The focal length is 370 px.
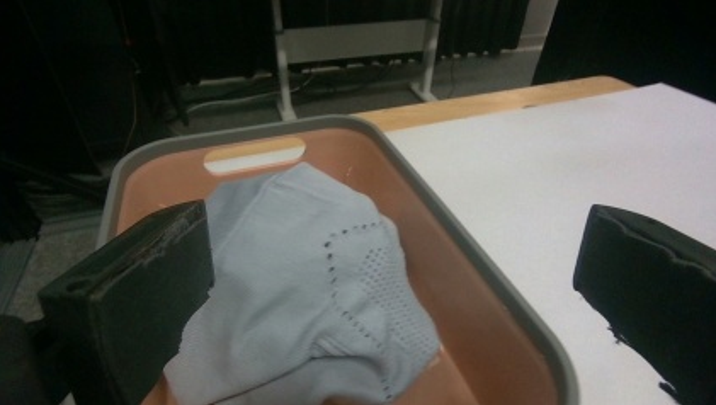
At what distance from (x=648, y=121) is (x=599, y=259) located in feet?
1.901

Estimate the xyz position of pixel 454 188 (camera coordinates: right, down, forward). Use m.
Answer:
(0.102, -0.015, 0.388)

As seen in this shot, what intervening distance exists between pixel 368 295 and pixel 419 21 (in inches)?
74.49

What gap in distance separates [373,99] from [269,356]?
1.921 m

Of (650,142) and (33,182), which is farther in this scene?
(33,182)

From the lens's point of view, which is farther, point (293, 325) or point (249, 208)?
point (249, 208)

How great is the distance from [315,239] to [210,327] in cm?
6.7

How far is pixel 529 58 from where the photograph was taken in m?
2.532

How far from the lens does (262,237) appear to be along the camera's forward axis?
7.47 inches

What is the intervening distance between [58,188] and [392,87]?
5.237 feet

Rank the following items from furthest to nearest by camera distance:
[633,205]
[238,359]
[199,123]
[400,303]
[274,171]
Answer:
[199,123] → [633,205] → [274,171] → [400,303] → [238,359]

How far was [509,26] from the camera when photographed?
2.448 metres

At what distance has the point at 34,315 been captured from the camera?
94.8cm

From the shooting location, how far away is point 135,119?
130.4 cm

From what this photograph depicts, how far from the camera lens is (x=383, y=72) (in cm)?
225.8

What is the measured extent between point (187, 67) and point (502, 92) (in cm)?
181.6

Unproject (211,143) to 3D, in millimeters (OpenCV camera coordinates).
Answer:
(-116, -46, 292)

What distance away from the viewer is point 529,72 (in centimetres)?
233.1

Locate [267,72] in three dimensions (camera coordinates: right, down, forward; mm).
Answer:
(-518, -748, 2123)

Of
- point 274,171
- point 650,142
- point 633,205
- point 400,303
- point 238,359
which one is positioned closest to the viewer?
point 238,359

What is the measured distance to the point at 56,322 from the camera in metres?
0.054

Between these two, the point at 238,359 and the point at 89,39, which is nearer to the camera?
the point at 238,359

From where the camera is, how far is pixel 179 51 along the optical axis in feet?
6.151
